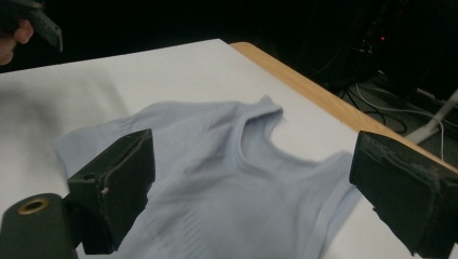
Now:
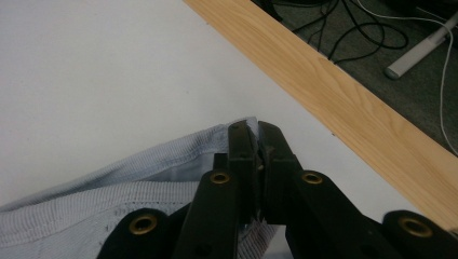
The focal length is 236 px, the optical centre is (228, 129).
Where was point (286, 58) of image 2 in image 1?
[311, 93]
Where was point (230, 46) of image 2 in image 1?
[280, 82]
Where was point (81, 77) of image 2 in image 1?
[201, 86]
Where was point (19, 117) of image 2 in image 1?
[173, 97]
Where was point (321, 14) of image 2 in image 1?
hidden
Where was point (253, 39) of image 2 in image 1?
[291, 83]
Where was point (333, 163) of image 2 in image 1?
[342, 134]
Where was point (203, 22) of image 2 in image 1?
[264, 71]
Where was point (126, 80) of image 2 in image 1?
[225, 89]
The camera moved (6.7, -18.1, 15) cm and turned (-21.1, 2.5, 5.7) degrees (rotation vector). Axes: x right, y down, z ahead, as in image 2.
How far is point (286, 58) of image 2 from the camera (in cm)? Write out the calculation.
Match in image 1: (311, 93)
Lens distortion: small
With the camera's turn undone = (311, 93) rotated by (21.1, -2.5, -5.7) degrees = (301, -14)
Parallax in y = -14 - 58 = -72 px
Pixels from centre = -14 - 129 = -143 px
Depth = (focal length × move down - pixels from centre × move ahead) / parallax = (236 × (-18.1) - (-143) × 15) / (-72) = (-4271.6 - (-2145)) / (-72) = -2126.6 / (-72) = 29.5 cm
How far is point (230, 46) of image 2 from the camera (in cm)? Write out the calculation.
Match in image 1: (280, 82)
Lens distortion: small
With the camera's turn undone = (280, 82) rotated by (21.1, -2.5, -5.7) degrees = (266, -25)
Parallax in y = -25 - 46 = -71 px
Pixels from centre = -25 - 129 = -154 px
Depth = (focal length × move down - pixels from centre × move ahead) / parallax = (236 × (-18.1) - (-154) × 15) / (-71) = (-4271.6 - (-2310)) / (-71) = -1961.6 / (-71) = 27.6 cm
